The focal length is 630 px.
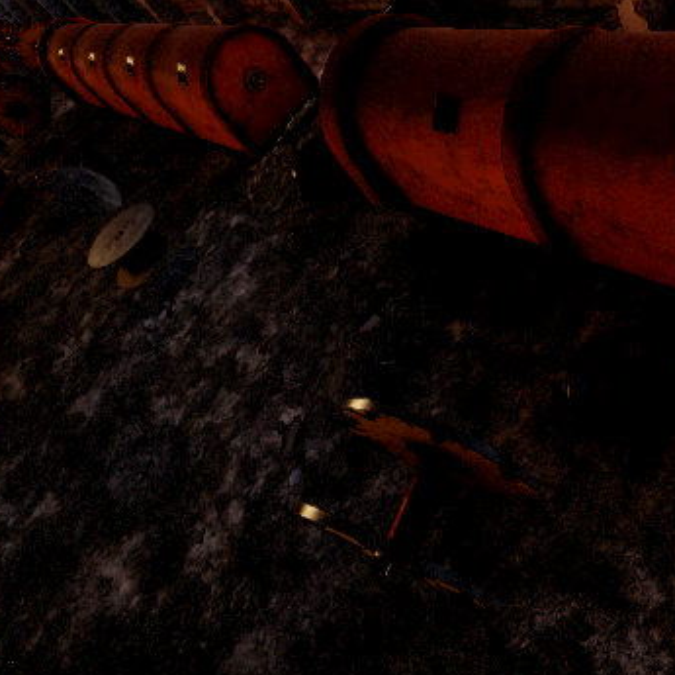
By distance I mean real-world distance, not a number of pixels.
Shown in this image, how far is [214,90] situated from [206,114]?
31.9 inches

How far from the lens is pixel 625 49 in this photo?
528 centimetres

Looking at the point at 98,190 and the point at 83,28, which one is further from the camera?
the point at 83,28

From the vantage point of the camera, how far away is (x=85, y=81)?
59.7 feet

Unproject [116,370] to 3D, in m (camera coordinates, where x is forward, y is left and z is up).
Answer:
(11.38, 3.69, -0.47)

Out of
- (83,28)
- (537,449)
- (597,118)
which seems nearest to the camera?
(597,118)

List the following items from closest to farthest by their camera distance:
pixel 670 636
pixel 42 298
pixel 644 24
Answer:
pixel 670 636, pixel 644 24, pixel 42 298

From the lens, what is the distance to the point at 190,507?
8851 mm

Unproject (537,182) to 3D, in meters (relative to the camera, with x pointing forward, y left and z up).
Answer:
(6.19, -2.09, 1.62)

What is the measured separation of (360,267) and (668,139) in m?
5.07

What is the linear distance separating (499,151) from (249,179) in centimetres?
713

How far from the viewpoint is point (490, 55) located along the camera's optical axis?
6.40m

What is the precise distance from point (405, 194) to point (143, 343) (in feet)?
17.5

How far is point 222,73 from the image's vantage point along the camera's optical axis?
11685mm

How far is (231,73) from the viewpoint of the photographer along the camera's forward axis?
464 inches

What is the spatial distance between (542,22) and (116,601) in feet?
34.8

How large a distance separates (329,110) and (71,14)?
29.4 metres

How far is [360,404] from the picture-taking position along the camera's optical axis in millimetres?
5295

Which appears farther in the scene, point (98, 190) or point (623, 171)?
point (98, 190)

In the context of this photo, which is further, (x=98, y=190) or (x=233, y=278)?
(x=98, y=190)

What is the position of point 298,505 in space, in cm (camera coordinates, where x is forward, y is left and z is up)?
(526, 28, -129)

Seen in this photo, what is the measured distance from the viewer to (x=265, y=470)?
8.16 m

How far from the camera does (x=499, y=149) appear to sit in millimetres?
6332
